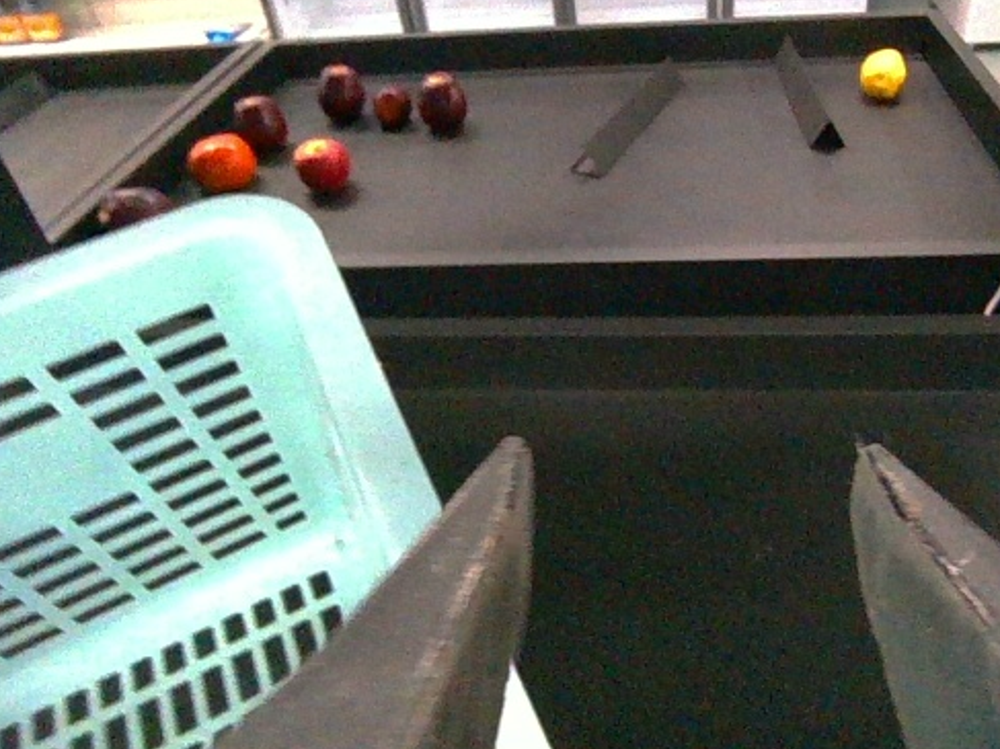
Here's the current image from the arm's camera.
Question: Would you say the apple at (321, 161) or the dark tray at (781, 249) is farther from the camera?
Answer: apple

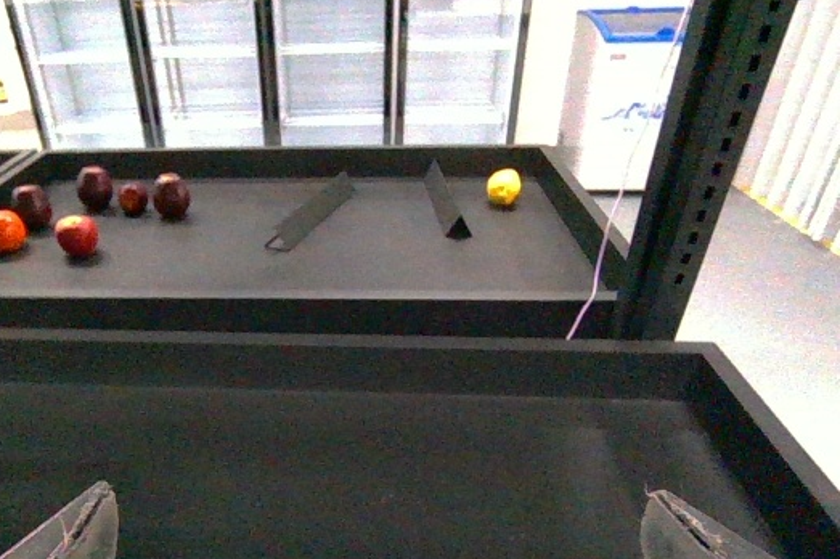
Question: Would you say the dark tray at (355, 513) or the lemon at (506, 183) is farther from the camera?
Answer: lemon

